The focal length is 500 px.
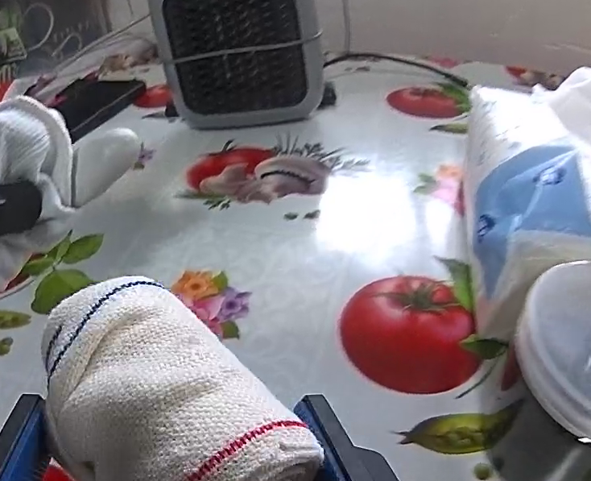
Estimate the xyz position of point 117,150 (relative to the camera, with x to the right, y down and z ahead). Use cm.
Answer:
(-6.7, -3.6, 18.1)

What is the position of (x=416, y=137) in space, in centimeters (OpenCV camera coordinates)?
(9.1, -7.5, 35.3)

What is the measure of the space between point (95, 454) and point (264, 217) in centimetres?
20.6

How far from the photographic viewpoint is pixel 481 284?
8.12 inches

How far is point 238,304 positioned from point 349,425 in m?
0.08

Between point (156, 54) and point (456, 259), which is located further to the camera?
point (156, 54)

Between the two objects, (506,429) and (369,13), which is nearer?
(506,429)

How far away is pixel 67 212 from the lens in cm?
16.4

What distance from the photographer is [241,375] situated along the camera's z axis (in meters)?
0.10

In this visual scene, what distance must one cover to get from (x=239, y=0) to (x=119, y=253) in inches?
7.50

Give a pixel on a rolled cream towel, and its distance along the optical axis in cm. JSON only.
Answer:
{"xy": [171, 425], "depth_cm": 8.7}

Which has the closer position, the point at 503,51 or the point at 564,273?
the point at 564,273

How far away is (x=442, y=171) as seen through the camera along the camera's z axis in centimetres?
31.7

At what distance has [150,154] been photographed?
0.36m

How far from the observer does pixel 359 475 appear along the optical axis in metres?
0.09

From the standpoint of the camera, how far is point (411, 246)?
0.26 meters

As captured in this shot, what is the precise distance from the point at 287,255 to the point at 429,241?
0.254 ft

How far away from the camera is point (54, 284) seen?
249mm

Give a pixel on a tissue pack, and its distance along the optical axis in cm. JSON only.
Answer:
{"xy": [565, 189], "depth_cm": 17.3}
